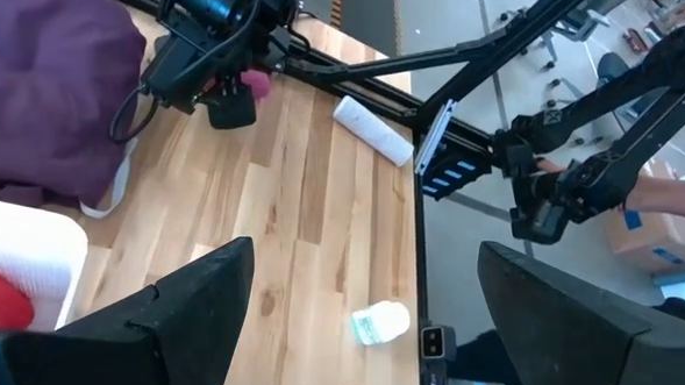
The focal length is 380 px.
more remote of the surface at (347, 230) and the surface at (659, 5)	surface at (659, 5)
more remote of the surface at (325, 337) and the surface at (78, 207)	surface at (325, 337)
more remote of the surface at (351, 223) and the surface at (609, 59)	surface at (609, 59)
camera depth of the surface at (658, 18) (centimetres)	441.9
